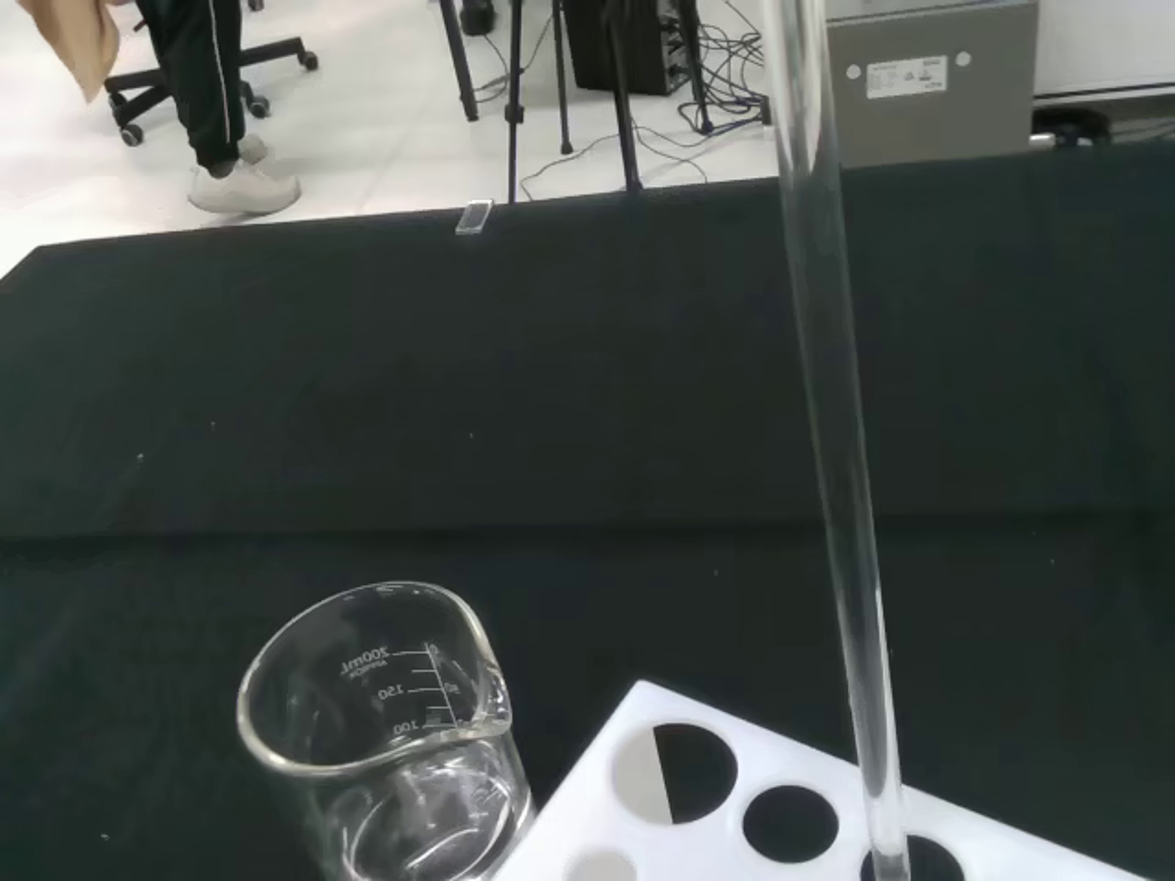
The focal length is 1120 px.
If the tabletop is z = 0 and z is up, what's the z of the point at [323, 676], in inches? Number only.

3.1

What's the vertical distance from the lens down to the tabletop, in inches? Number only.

12.5

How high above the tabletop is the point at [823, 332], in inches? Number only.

8.7

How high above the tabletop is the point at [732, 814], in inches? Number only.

3.5

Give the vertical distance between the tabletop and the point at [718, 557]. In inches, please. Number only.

0.0

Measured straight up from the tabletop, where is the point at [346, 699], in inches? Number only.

2.6

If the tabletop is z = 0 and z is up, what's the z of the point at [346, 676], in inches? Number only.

2.8

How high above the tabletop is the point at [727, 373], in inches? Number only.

0.0

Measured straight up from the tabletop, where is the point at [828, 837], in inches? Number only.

3.3

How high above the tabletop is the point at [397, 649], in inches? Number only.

2.9

